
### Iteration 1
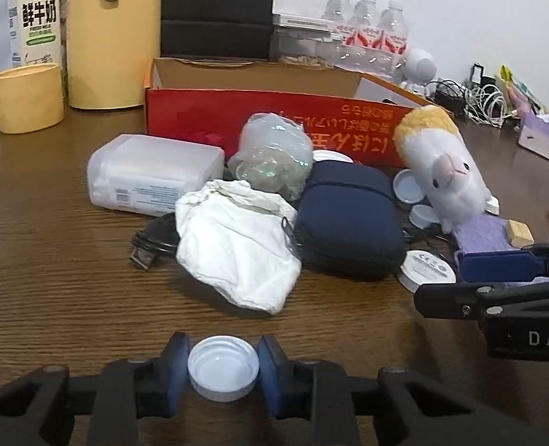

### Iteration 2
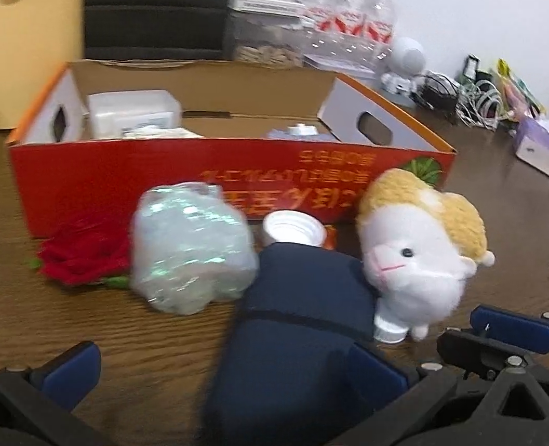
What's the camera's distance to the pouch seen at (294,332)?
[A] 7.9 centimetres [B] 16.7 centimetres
[B]
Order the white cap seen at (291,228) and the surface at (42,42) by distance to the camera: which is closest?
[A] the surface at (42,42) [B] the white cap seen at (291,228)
[B]
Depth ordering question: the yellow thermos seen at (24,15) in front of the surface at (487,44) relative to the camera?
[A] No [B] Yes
[B]
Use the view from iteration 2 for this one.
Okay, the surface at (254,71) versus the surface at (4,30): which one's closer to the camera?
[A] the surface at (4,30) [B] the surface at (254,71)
[A]
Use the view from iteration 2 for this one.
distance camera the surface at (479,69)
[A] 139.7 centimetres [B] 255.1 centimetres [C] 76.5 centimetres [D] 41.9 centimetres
[C]
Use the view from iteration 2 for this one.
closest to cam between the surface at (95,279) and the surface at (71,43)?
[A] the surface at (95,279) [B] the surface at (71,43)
[A]
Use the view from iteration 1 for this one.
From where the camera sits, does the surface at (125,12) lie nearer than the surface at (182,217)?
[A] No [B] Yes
[A]
